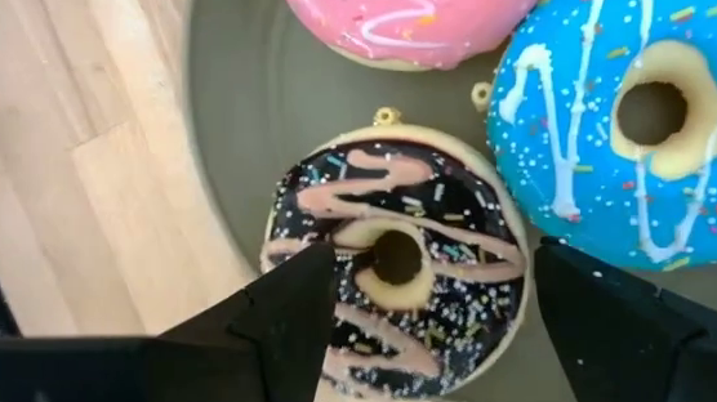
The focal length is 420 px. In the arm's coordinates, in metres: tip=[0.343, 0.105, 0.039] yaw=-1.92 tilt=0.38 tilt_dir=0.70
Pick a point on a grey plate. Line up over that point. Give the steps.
Grey plate: at (232, 141)
Where the gripper would land: (438, 248)
Gap right in the image ≈ -0.079 m
Gap up in the image ≈ 0.026 m
Image right, in the arm's axes = (cos(yaw), sin(yaw)) = (cos(-1.92), sin(-1.92)) = (-0.342, -0.940)
Image up, in the arm's axes = (-sin(yaw), cos(yaw)) = (0.940, -0.342)
Move = gap right × image right + gap up × image up = -0.079 × (-0.342, -0.940) + 0.026 × (0.940, -0.342) = (0.051, 0.065) m
Target = tip + move = (0.343, 0.105) + (0.051, 0.065) = (0.394, 0.170) m
Length of the move = √(0.051² + 0.065²) = 0.083 m
Already lined up (within 0.02 m)? 0.083 ≥ 0.02, so no
